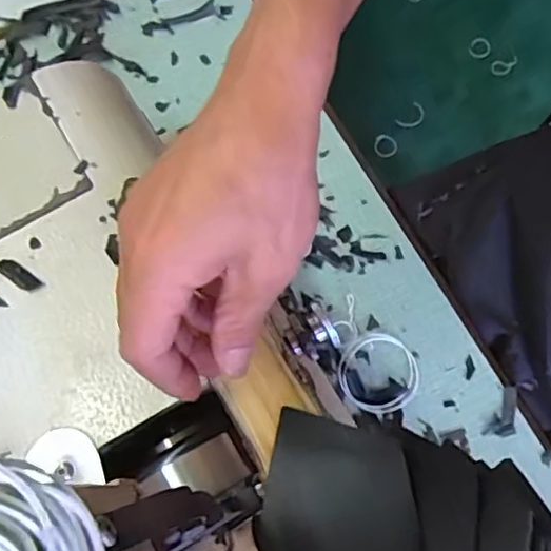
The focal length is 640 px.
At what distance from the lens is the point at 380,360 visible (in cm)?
46.7

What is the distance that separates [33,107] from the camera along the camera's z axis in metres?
0.401

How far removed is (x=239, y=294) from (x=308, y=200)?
0.051 meters

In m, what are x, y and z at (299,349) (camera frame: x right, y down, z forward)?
(0.018, 0.050, 0.428)

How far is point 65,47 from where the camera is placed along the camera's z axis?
24.14 inches

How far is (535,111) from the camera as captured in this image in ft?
5.034

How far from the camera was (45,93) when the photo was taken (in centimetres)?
40.2

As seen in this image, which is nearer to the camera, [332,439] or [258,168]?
[258,168]

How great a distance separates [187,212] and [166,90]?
36.8cm

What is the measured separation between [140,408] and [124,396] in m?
0.010

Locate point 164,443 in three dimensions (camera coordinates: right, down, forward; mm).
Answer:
(-57, 89, 345)

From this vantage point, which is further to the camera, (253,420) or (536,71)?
(536,71)

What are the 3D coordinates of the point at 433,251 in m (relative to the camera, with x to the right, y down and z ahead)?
(0.133, -0.020, 0.522)

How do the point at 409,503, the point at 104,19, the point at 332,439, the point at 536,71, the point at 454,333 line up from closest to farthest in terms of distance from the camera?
1. the point at 409,503
2. the point at 332,439
3. the point at 454,333
4. the point at 104,19
5. the point at 536,71

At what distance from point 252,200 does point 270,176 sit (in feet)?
0.038

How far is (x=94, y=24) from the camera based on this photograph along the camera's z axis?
0.616 meters

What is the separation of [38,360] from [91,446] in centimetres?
5.4

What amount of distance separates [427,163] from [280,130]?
1349 mm

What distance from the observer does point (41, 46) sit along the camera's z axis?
0.615 metres

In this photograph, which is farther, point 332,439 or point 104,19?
point 104,19

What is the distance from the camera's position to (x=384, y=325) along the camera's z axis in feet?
1.563

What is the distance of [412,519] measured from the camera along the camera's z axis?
0.265 m

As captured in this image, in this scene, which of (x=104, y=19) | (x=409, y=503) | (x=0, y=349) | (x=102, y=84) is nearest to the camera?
(x=409, y=503)
